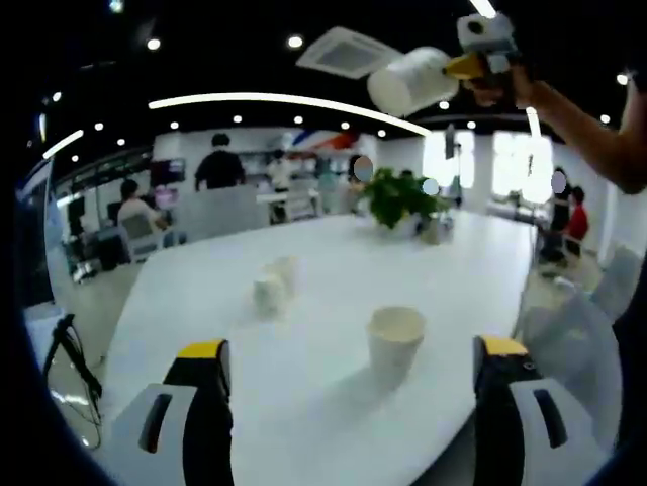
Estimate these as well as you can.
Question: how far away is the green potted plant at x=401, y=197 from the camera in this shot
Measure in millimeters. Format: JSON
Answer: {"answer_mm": 807}

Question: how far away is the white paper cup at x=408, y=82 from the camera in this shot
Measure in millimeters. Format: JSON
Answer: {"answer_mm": 137}

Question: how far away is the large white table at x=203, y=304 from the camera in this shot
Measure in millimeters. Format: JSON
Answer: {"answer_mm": 423}

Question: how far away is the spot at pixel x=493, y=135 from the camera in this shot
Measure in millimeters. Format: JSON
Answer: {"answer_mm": 3815}

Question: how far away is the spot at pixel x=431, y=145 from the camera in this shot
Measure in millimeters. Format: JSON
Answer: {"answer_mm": 5184}

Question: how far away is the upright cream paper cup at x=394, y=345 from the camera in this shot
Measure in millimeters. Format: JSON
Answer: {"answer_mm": 221}

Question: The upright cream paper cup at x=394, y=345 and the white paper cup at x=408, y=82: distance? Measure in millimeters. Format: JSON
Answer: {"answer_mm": 263}

